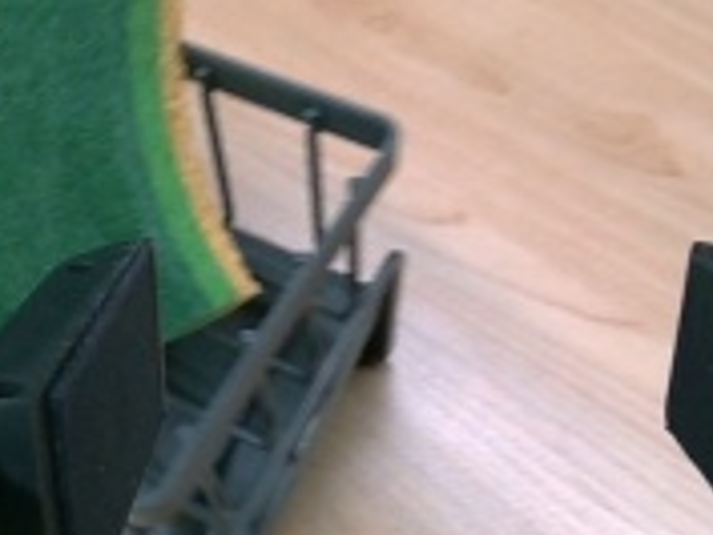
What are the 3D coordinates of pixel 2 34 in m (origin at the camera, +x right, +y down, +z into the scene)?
(-0.070, -0.046, 0.172)

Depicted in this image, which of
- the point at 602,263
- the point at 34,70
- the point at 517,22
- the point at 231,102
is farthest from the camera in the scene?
the point at 517,22

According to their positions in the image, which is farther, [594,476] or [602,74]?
[602,74]

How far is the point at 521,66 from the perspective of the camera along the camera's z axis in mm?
332

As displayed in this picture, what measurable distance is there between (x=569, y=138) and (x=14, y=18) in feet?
0.660

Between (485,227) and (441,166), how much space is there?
0.029m

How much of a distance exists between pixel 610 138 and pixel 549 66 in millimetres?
40

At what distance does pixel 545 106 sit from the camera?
12.65 inches

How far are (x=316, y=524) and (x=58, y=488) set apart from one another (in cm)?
17.2

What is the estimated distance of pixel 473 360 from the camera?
0.264 meters

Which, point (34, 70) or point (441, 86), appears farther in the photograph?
point (441, 86)

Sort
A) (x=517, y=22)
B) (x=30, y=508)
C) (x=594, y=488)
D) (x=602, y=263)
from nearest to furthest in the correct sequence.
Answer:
(x=30, y=508)
(x=594, y=488)
(x=602, y=263)
(x=517, y=22)

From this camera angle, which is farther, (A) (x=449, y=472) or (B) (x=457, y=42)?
(B) (x=457, y=42)

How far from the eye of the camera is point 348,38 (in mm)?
340

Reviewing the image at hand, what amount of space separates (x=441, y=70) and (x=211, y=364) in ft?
0.523

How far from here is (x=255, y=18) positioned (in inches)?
13.63

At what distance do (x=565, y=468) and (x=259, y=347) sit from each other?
0.127m

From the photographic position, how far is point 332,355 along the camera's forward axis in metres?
0.218

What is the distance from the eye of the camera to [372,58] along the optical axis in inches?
13.17

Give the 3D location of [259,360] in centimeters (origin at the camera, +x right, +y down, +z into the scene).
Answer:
(-1.7, 1.6, 15.3)

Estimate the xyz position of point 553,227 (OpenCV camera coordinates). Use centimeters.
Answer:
(6.5, -1.3, 29.1)

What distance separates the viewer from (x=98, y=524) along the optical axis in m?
0.080

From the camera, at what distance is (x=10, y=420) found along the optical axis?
69mm
